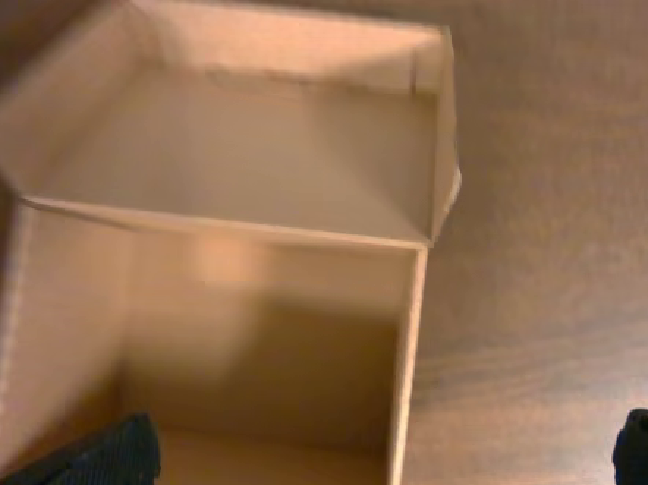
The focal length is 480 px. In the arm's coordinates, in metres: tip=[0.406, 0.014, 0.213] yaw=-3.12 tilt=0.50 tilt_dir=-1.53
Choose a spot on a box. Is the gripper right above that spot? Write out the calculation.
Box: pixel (219, 138)
Spot straight below the gripper: (396, 331)
Gap right in the image ≈ -0.099 m
Gap up in the image ≈ 0.109 m
Image right, in the arm's axes = (cos(yaw), sin(yaw)) = (cos(-3.12), sin(-3.12)) = (-1.000, -0.022)
Image up, in the arm's axes = (-sin(yaw), cos(yaw)) = (0.022, -1.000)
Move = gap right × image right + gap up × image up = -0.099 × (-1.000, -0.022) + 0.109 × (0.022, -1.000) = (0.101, -0.107) m
New position = tip + move = (0.406, 0.014) + (0.101, -0.107) = (0.507, -0.093) m
Distance to move = √(0.101² + (-0.107)²) = 0.147 m
Lined up (within 0.02 m)? 0.147 ≥ 0.02, so no
